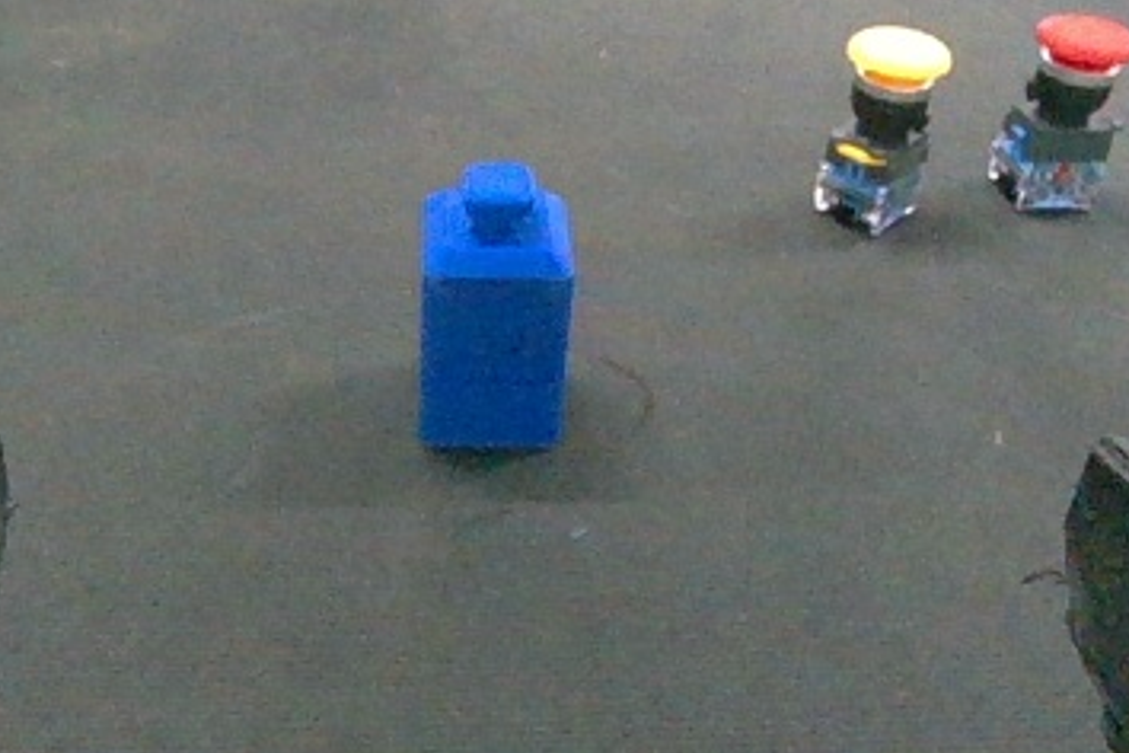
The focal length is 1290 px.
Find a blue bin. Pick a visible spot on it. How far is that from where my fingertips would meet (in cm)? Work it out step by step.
Where the fingertips would meet: at (535, 497), depth ~ 10.0 cm
Blue bin: at (499, 231), depth ~ 39.5 cm
Forward = object depth - fingertip depth = 39.5 - 10.0 = 29.5 cm
Right of the fingertips ~ 1.4 cm
Down from the fingertips ~ -1.5 cm
Straight-line distance = sqrt(forward**2 + right**2 + down**2) = sqrt(29.5**2 + 1.4**2 + (-1.5)**2) = 29.6 cm
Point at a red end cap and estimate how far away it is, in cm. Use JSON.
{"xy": [1092, 46], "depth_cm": 51.5}
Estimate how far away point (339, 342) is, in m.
0.47
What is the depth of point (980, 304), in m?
0.50
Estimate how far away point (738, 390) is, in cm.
45.2
